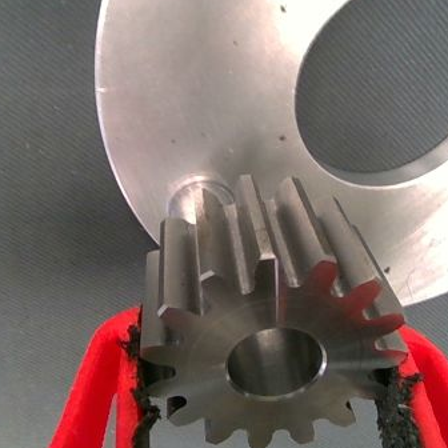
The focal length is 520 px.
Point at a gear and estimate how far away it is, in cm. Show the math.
Pixel: (274, 314)
Edges: (142, 327), (393, 293)
Apparent size = √((393 − 142)² + (327 − 293)²) = 253 px
Real size ≈ 3.9 cm
Depth = focal length × real size / apparent size = 520 × 3.9 / 253 = 8.0 cm
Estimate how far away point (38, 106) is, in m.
0.116
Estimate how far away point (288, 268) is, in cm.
7.5
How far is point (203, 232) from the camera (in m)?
0.082
